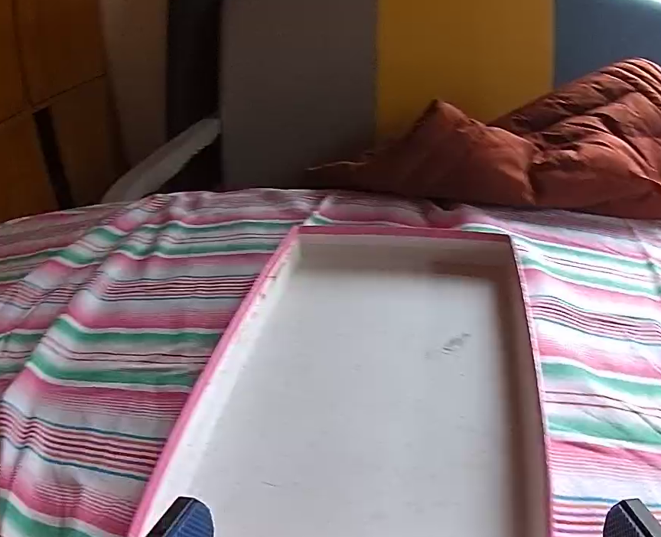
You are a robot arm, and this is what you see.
Prompt: Pick the nearer of the shallow pink-rimmed box lid at 527,366 and the spot at pixel 383,34.
Response: The shallow pink-rimmed box lid at 527,366 is nearer.

